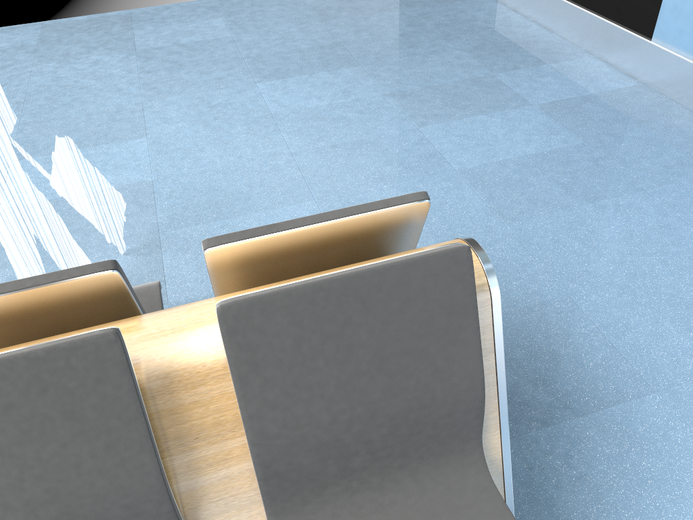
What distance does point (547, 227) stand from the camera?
2.64 metres

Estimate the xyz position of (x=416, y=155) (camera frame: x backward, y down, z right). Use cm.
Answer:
(-317, -55, 37)

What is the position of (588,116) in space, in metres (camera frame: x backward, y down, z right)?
(-3.41, -0.81, 1.37)

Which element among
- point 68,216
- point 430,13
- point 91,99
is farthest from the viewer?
point 430,13

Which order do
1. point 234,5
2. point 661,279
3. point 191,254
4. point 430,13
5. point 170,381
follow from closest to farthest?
point 170,381 < point 661,279 < point 191,254 < point 430,13 < point 234,5

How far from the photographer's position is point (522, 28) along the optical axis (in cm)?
454

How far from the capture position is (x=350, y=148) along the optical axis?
3.25m

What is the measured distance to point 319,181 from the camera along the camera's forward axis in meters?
3.01

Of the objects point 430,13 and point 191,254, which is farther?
point 430,13

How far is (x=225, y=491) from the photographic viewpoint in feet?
4.04

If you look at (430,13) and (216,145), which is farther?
(430,13)

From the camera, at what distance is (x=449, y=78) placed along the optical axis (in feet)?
12.8

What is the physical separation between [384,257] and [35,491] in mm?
791

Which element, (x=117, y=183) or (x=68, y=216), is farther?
(x=117, y=183)

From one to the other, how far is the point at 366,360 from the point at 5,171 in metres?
1.43

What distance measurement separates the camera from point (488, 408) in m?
1.35

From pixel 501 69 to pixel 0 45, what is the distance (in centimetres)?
389

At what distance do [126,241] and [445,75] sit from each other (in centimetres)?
234

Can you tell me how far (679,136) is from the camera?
126 inches

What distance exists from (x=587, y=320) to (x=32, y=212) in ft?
6.53

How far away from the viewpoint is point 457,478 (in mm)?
1316

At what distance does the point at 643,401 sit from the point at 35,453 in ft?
5.68

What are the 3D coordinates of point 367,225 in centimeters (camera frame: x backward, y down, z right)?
(-129, -7, 4)
